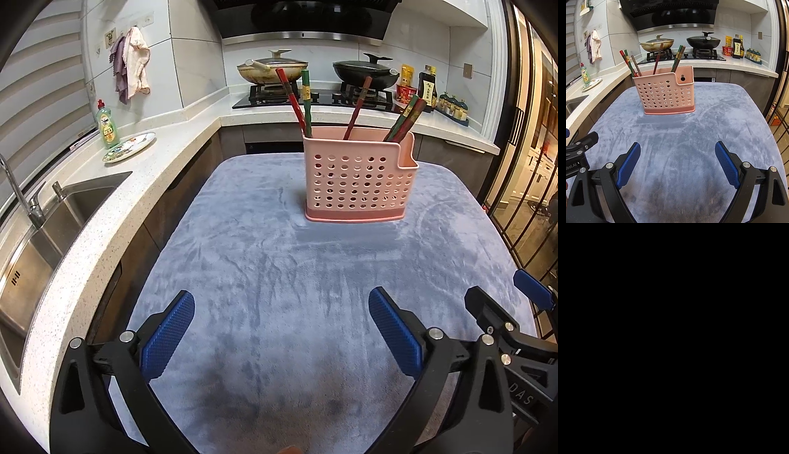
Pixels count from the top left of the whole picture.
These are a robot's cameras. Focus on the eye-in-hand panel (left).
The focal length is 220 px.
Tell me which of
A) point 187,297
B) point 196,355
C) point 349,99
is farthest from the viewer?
point 349,99

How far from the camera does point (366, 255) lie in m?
0.297

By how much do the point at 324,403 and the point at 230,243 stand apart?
26.5cm

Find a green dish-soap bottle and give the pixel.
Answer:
[107,125]

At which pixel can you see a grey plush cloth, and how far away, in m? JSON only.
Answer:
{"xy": [279, 265], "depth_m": 0.298}

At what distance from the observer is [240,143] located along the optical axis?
76.9cm

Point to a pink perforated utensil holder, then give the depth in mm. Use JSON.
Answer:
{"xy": [359, 181], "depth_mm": 296}

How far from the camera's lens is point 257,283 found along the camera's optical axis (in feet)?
0.916

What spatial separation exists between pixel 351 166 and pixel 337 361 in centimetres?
24.9

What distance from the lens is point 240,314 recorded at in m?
0.248

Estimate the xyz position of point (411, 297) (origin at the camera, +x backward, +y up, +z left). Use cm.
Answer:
(-23.6, -9.5, -17.6)

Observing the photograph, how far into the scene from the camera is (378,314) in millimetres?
97

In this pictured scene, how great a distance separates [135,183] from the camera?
1.225ft

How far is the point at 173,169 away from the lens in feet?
1.444

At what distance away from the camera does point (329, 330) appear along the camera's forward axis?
0.225 metres

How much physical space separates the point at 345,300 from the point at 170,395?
0.816ft

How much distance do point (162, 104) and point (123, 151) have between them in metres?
0.266

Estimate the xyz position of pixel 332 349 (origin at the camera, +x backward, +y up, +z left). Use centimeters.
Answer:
(-20.8, -13.8, -6.0)

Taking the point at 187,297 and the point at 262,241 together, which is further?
the point at 262,241

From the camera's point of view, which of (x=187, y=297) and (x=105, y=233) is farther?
(x=105, y=233)
